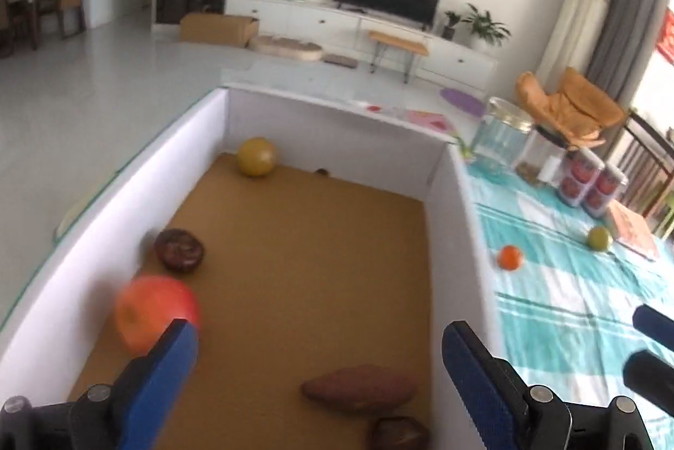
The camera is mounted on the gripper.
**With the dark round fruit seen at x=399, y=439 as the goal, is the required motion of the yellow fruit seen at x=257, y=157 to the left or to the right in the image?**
right

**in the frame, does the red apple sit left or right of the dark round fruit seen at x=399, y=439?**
left

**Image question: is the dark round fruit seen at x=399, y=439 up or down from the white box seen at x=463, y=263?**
down

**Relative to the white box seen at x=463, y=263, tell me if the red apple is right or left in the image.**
left

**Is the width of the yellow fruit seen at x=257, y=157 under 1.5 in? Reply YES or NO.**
NO

